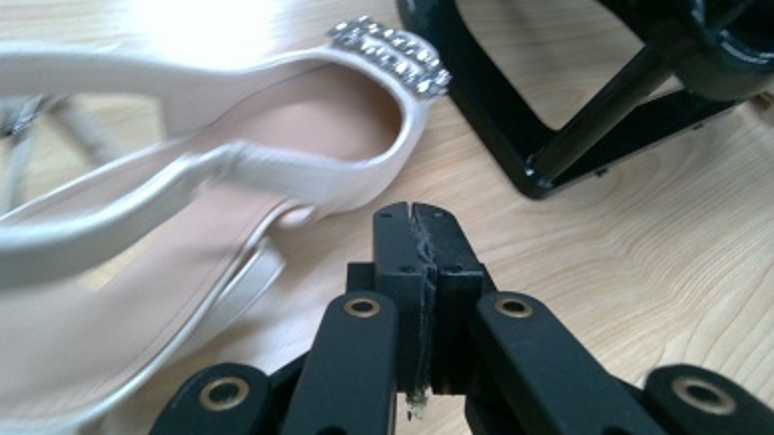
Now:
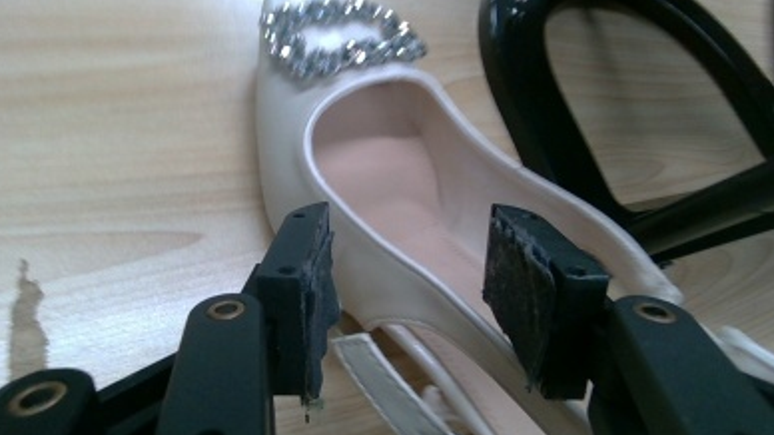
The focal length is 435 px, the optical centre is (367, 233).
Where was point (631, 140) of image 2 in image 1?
[551, 76]
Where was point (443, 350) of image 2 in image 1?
hidden
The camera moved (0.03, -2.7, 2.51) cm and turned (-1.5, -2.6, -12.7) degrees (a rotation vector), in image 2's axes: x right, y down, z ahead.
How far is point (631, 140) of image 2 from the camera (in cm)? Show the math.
Same point in image 1: (551, 76)
Lens distortion: small
With the camera's turn undone = (551, 76) rotated by (1.5, 2.6, 12.7) degrees = (609, 108)
Parallax in y = 108 - 140 = -32 px
Pixels from centre = 108 - 233 = -125 px
Depth = (focal length * move down - pixels from centre * move ahead) / parallax = (435 * (-2.7) - (-125) * 2.51) / (-32) = (-1174.5 - (-313.75)) / (-32) = -860.75 / (-32) = 26.9 cm
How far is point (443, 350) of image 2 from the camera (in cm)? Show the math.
Same point in image 1: hidden, so can't triangulate
Depth by eye: about 16.9 cm
